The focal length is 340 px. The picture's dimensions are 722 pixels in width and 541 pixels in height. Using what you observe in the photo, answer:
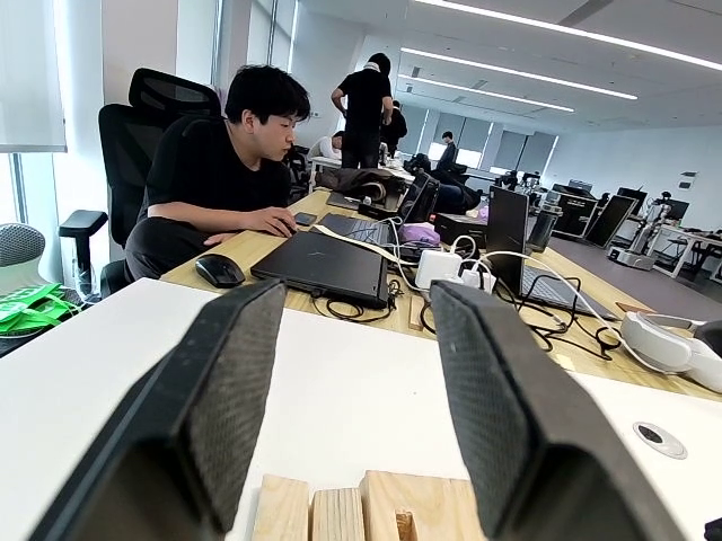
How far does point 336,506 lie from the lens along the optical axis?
254 millimetres

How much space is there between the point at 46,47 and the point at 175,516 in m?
1.76

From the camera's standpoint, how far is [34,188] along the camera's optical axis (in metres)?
1.36

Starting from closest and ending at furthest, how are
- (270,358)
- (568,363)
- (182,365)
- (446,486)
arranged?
(182,365), (270,358), (446,486), (568,363)

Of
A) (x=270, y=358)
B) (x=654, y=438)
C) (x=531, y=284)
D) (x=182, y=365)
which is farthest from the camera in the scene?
(x=531, y=284)

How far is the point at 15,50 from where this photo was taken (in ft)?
3.62

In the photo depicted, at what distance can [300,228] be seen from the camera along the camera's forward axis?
3.423ft

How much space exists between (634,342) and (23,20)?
77.79 inches

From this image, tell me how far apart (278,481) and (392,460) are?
0.11 m

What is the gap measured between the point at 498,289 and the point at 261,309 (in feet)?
2.81

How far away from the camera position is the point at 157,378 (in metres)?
0.06

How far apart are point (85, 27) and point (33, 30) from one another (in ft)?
0.61

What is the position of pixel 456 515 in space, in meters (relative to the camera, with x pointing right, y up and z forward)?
(0.072, -0.174, 0.252)

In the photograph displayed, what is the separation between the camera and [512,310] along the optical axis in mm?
73

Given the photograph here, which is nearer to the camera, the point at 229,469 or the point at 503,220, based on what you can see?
the point at 229,469

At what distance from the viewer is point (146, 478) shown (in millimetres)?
51

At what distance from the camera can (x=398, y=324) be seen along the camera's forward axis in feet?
1.94

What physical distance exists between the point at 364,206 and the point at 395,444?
127.3cm

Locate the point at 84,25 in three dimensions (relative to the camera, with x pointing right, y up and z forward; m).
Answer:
(-0.936, 0.866, 1.138)

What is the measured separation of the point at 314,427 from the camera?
332 mm

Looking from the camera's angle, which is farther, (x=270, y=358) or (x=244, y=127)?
(x=244, y=127)

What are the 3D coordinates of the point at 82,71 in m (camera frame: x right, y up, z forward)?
(-0.967, 0.729, 1.186)
